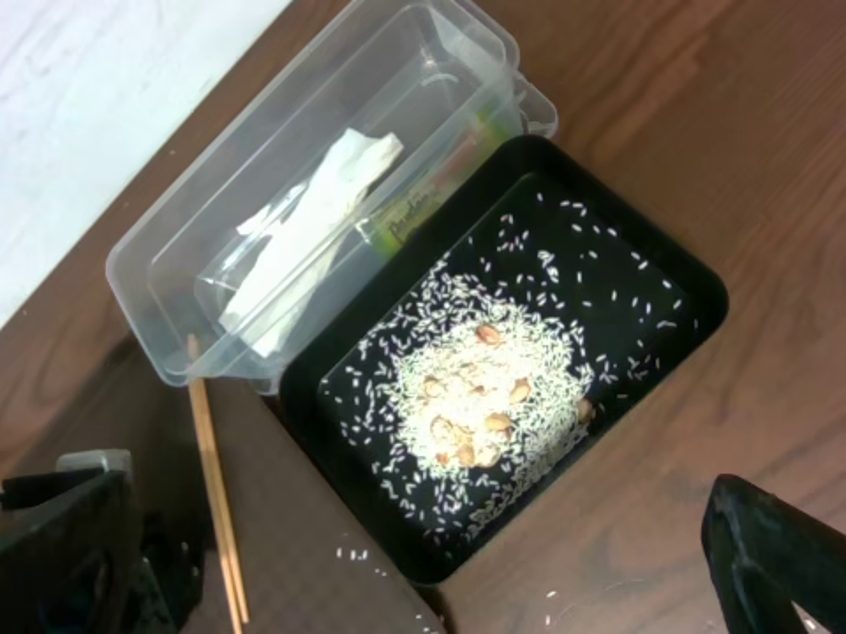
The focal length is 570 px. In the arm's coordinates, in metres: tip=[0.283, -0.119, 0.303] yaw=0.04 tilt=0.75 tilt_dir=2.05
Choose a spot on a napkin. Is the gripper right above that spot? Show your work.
Napkin: at (304, 201)
Going straight down, the gripper lands at: (589, 469)
Offset right in the picture ≈ -0.212 m
Offset up in the picture ≈ 0.212 m
Picture right, in the arm's axes = (cos(yaw), sin(yaw)) = (cos(0.04), sin(0.04)) = (0.999, 0.040)
Picture up, in the arm's axes = (-sin(yaw), cos(yaw)) = (-0.040, 0.999)
Move = offset right × picture right + offset up × picture up = -0.212 × (0.999, 0.040) + 0.212 × (-0.040, 0.999) = (-0.220, 0.203) m
Target = tip + move = (0.283, -0.119) + (-0.220, 0.203) = (0.063, 0.084) m
Distance to move = √((-0.220)² + 0.203²) = 0.299 m
Lined up (within 0.02 m)? 0.299 ≥ 0.02, so no
